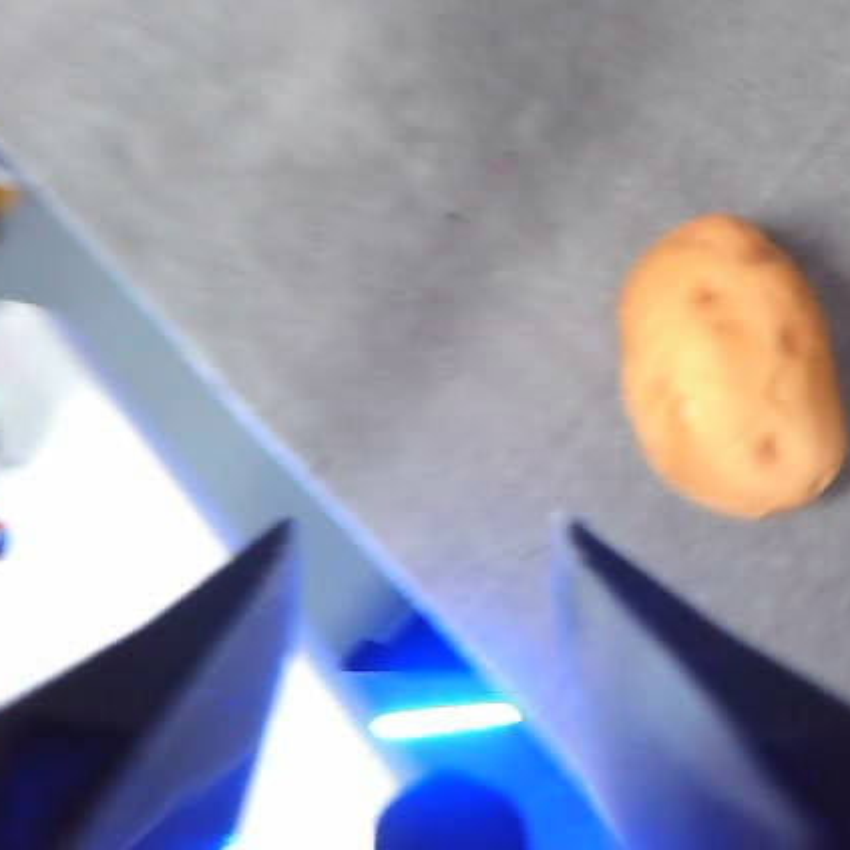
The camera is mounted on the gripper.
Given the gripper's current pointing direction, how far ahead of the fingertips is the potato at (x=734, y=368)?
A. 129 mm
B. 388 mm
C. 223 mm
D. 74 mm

A.

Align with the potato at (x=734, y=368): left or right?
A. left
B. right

B.

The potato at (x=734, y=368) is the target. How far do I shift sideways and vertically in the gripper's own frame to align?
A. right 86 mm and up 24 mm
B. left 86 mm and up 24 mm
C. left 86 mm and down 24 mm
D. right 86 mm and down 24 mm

D.

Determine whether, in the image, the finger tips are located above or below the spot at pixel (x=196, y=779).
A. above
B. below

A.

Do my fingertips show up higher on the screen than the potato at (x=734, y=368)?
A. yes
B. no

B.

